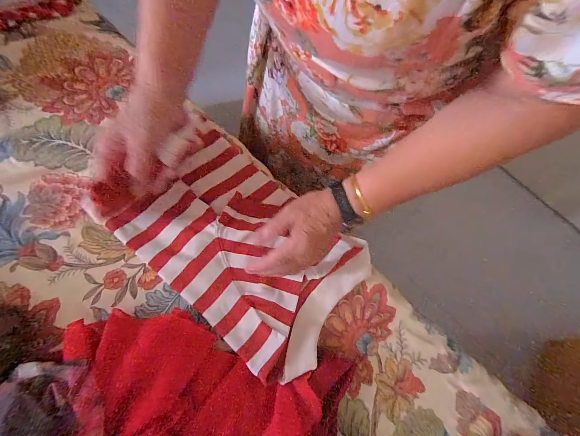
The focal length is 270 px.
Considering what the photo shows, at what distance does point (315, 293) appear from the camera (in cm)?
40.8

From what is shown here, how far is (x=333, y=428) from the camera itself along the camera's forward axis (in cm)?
34.8

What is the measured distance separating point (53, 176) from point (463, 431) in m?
0.71

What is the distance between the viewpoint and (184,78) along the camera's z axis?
0.34 meters

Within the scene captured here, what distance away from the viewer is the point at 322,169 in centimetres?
57.9

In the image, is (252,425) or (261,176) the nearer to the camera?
(252,425)

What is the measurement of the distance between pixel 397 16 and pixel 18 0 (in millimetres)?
654

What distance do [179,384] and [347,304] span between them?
0.832ft

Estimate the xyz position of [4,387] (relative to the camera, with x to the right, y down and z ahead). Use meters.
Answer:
(-0.301, 0.178, 0.286)

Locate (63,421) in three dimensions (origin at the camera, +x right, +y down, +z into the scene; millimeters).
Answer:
(-220, 197, 264)

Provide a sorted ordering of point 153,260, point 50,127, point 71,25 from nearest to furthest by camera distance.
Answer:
point 153,260, point 50,127, point 71,25

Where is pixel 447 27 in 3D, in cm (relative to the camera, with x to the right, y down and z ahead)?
(10.1, -12.2, 17.4)

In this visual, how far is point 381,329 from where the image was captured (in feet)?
1.39

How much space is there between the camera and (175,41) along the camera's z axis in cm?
31.7

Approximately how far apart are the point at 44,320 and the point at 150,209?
0.19m

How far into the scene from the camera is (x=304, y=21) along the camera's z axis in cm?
21.1

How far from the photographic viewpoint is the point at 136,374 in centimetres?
31.3

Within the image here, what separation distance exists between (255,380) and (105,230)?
0.29 metres

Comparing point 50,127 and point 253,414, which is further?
point 50,127

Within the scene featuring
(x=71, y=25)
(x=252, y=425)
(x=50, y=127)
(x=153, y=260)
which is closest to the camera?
(x=252, y=425)

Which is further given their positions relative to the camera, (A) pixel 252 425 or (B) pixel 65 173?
(B) pixel 65 173

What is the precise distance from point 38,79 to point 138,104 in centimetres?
29.7

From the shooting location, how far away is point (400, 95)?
299mm
